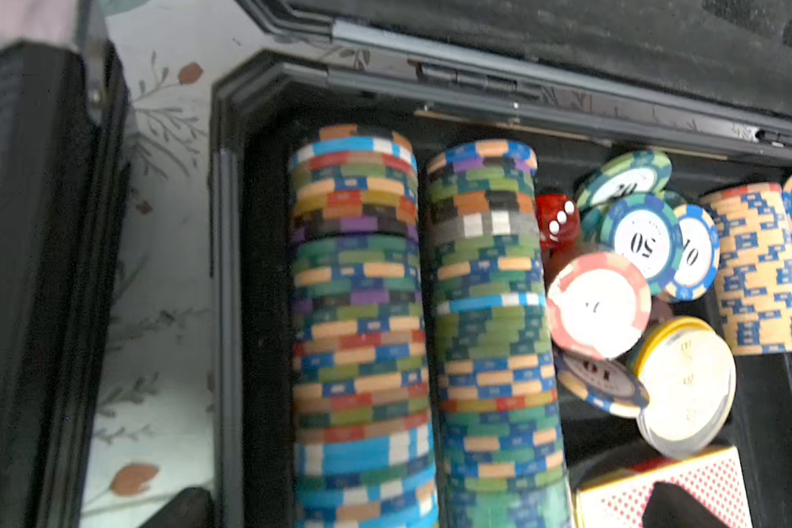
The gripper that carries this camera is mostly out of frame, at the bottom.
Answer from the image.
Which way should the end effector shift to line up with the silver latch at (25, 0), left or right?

left

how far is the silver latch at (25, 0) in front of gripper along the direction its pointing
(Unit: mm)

roughly 31 mm

